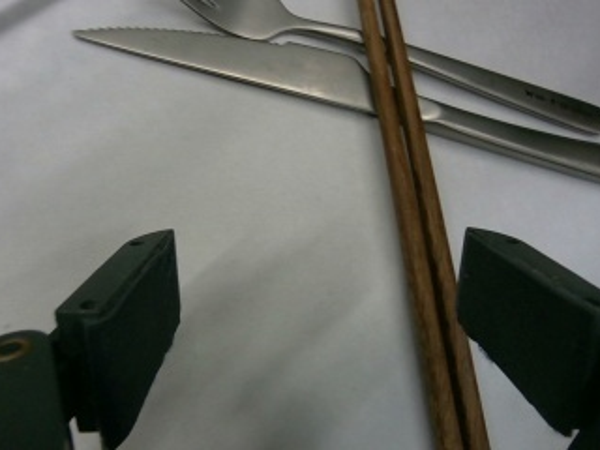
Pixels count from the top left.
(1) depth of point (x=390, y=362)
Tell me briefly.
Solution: 129 mm or so.
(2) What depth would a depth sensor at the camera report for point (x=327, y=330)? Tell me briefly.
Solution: Around 128 mm.
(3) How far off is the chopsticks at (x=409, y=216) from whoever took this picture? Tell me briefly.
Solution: 133 mm, roughly.
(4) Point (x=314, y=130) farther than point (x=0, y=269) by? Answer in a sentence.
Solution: Depth difference is 29 mm.
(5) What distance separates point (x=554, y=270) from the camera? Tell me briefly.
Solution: Approximately 76 mm.
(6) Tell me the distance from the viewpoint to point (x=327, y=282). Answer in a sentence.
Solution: It's about 132 mm away.
